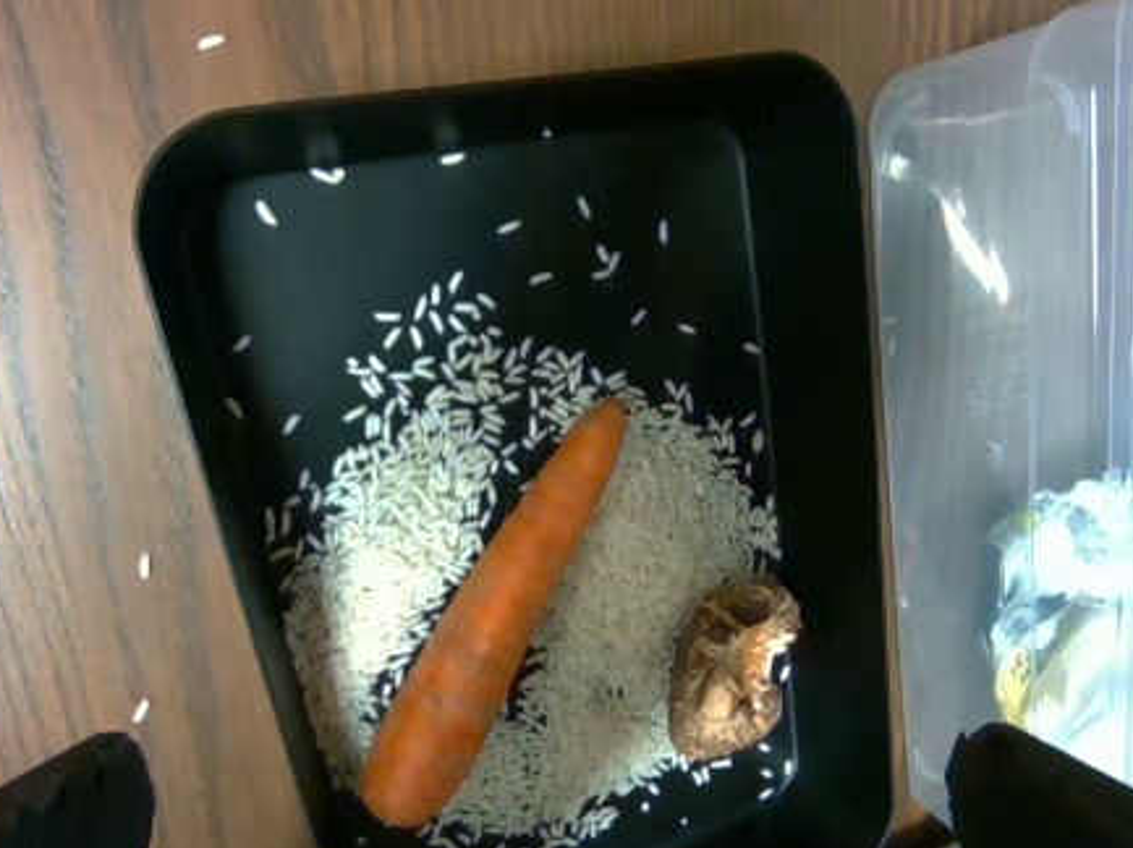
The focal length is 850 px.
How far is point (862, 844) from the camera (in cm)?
29.9
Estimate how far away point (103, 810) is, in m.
0.086
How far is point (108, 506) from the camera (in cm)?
21.2
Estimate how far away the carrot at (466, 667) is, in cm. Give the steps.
Physical span ≈ 13.1 cm
Edges: (388, 824), (597, 405)
Span in pixels = sqrt((597 - 388)^2 + (824 - 405)^2) = 468 px
Distance from the camera = focal length * physical span / span in pixels = 850 * 13.1 / 468 = 23.8 cm
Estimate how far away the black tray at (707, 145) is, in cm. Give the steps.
Physical span ≈ 19.0 cm
Edges: (229, 550), (875, 484)
Span in pixels = sqrt((875 - 229)^2 + (550 - 484)^2) = 649 px
Distance from the camera = focal length * physical span / span in pixels = 850 * 19.0 / 649 = 24.9 cm
